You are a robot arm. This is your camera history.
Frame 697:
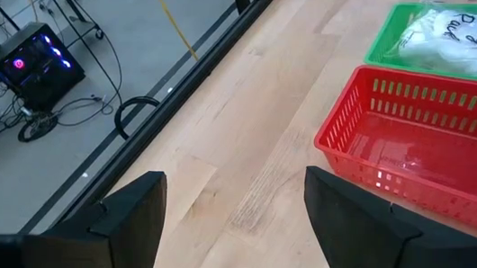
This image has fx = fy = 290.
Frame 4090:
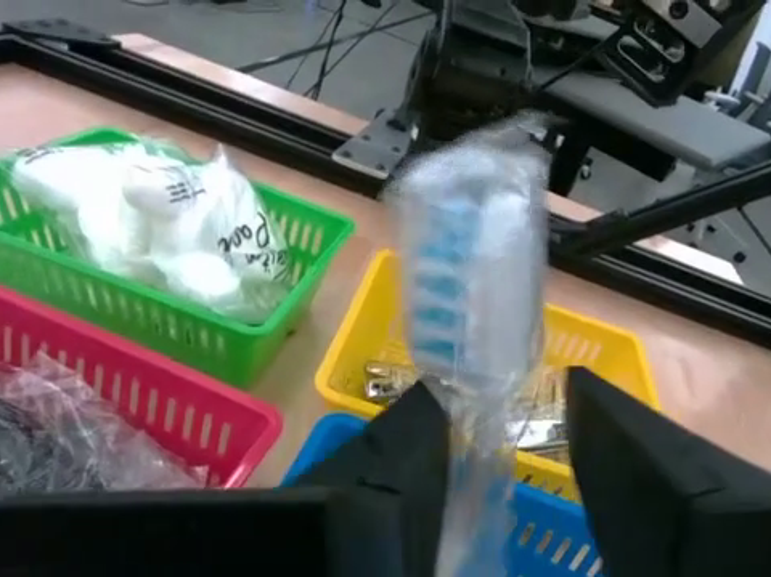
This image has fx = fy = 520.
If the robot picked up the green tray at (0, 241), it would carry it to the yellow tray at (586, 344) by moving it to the right in the frame.
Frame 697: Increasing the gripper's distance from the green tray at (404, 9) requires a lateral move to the left.
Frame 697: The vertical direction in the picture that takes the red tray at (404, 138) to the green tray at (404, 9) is up.
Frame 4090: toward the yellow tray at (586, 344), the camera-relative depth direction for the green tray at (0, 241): farther
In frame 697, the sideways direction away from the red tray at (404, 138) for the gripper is left.
